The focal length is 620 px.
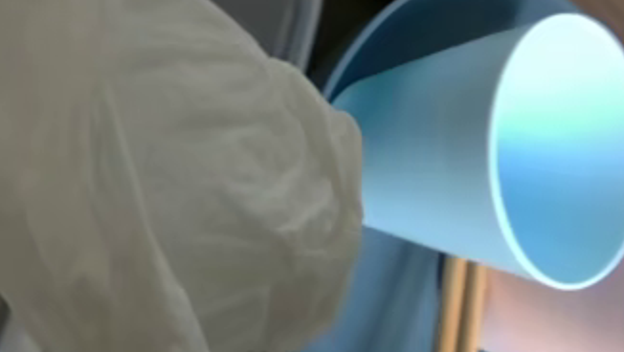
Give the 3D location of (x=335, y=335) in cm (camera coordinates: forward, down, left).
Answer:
(24.7, 6.1, -0.8)

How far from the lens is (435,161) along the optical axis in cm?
18.1

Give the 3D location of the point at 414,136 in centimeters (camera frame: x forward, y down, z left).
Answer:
(19.1, -1.2, -2.9)

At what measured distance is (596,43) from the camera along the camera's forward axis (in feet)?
0.63

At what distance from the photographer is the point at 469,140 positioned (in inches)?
6.72

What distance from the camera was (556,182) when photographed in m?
0.21

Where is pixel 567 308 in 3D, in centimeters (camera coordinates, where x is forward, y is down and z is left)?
(22.6, 4.4, -8.4)

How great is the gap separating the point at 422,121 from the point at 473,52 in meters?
0.02

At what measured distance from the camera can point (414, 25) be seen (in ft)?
0.74

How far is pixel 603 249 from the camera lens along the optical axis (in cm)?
20.2

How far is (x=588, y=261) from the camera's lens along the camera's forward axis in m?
0.20

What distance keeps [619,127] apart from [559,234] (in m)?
0.04

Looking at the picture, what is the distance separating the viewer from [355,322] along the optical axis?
0.25m

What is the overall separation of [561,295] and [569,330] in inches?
0.45

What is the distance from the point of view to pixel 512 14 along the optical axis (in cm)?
24.5
